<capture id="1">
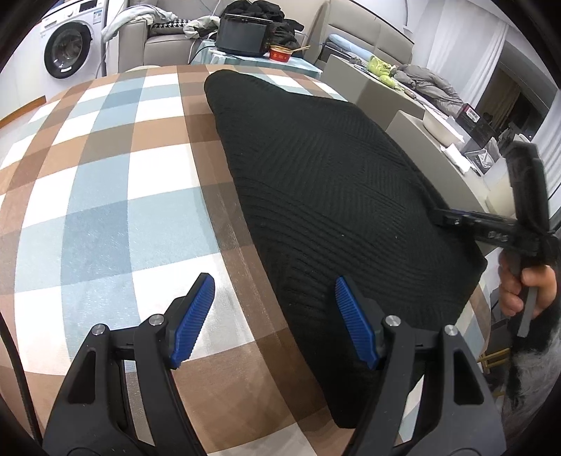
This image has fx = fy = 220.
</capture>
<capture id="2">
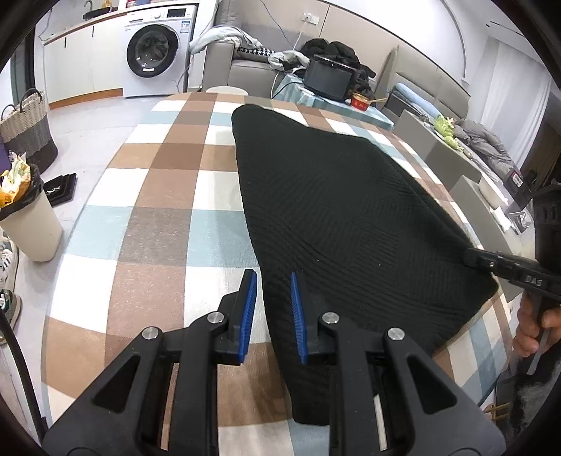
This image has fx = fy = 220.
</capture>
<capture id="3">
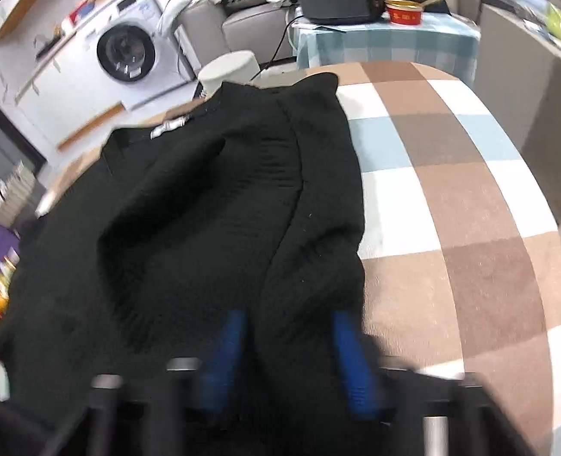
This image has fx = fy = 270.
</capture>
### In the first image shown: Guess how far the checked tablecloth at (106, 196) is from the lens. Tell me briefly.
Depth: 0.165 m.

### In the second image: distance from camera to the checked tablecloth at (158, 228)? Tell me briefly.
The checked tablecloth at (158, 228) sits about 0.210 m away.

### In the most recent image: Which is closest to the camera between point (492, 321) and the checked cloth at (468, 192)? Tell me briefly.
The nearer one is point (492, 321).

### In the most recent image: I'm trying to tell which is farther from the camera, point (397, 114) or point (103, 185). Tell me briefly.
Probably point (103, 185).

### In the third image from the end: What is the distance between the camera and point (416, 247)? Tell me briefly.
It's roughly 0.185 m from the lens.

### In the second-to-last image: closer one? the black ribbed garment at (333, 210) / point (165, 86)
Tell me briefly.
The black ribbed garment at (333, 210).

